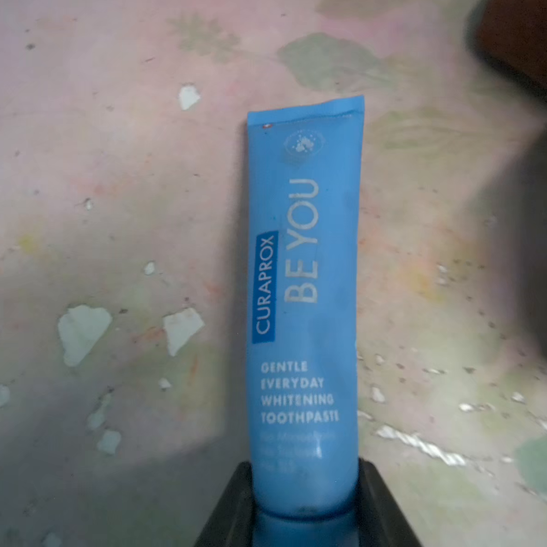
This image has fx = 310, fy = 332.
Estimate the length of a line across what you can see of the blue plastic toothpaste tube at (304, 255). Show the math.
Actual size ~ 11.7 cm
Edges: (304, 519), (305, 106)
Apparent size = sqrt((305 - 304)**2 + (519 - 106)**2) = 413 px
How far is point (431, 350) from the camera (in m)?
0.11
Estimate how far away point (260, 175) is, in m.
0.10
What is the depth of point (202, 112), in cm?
13.0
